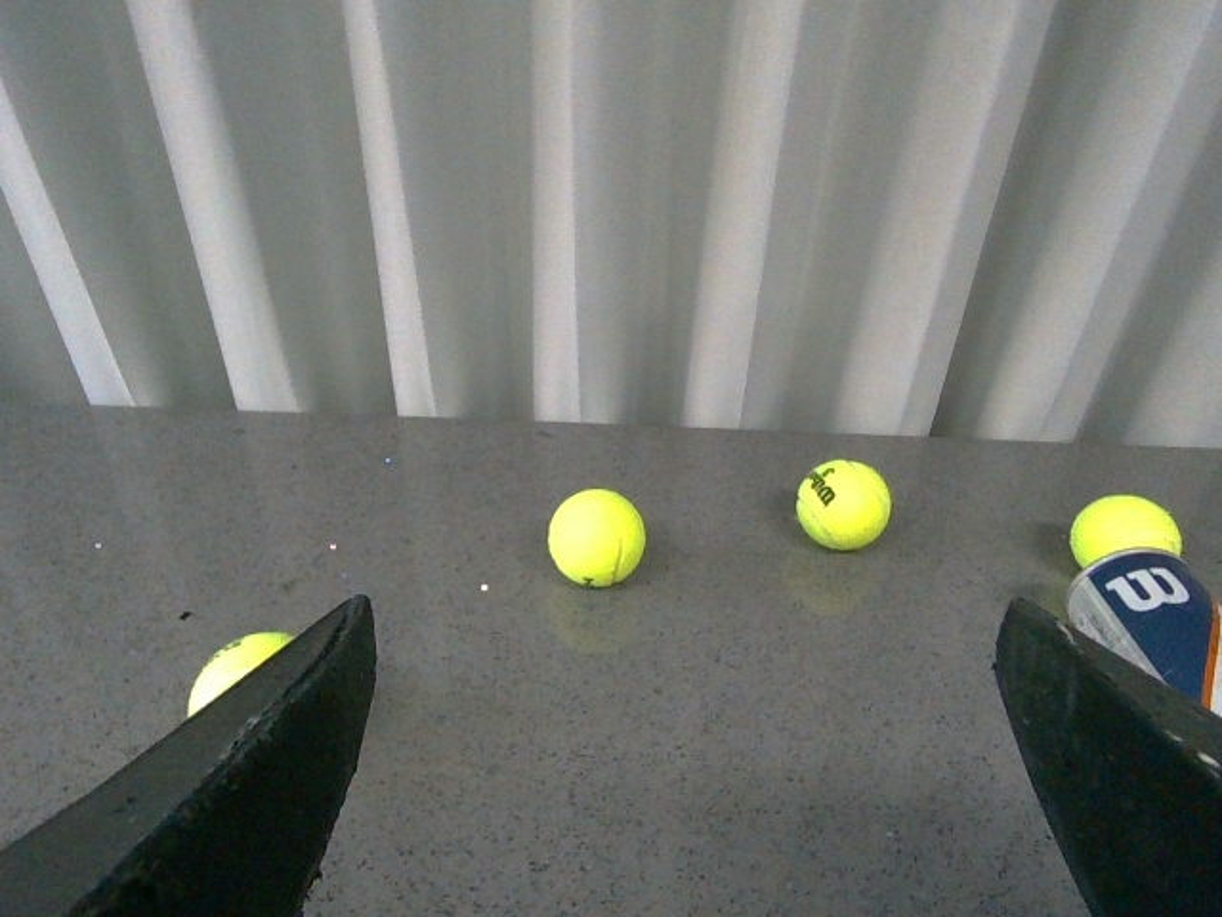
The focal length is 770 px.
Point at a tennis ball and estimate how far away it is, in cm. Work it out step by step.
Location: (596, 533)
Endpoints: (548, 537), (644, 537)
Apparent size = 644 - 548 = 96 px
Real size ≈ 6.5 cm
Depth = focal length · real size / apparent size = 770 · 6.5 / 96 = 52.1 cm
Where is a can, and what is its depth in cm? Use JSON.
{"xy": [1138, 602], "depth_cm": 41.0}
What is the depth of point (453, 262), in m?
0.68
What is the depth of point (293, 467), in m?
0.66
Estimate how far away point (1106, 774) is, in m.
0.08
